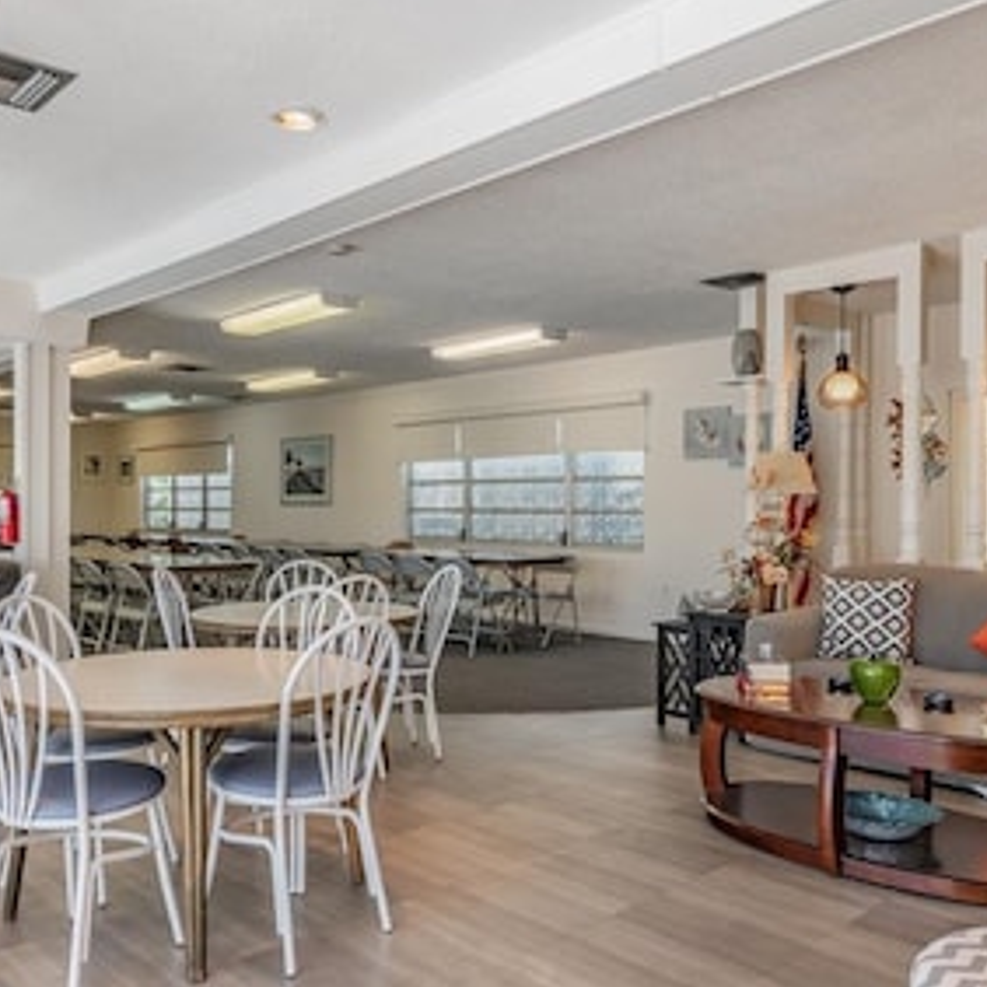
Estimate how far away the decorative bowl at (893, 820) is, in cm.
349.6
